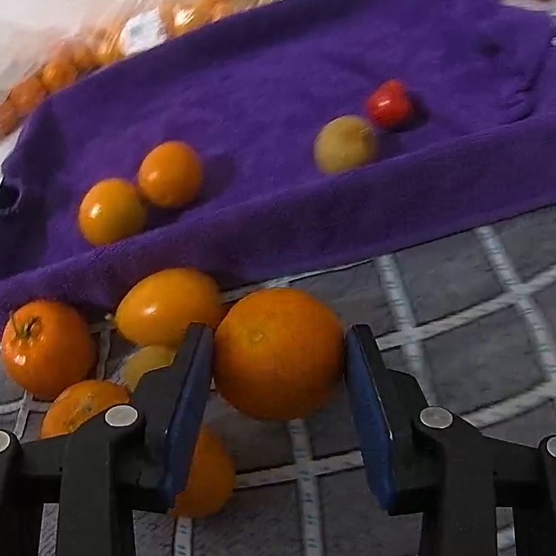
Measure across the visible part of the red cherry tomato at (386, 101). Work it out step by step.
Actual size ≈ 2.2 cm
Edge pixels: (377, 87), (402, 126)
Size in pixels = sqrt((402 - 377)^2 + (126 - 87)^2) = 46 px
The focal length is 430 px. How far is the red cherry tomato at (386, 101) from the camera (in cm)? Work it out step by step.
Depth = focal length * actual size / size in pixels = 430 * 2.2 / 46 = 20.6 cm
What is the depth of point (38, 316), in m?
0.15
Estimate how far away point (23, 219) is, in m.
0.23
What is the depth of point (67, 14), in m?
0.43
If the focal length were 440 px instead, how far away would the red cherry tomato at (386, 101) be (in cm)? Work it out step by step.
Depth = focal length * actual size / size in pixels = 440 * 2.2 / 46 = 21.0 cm
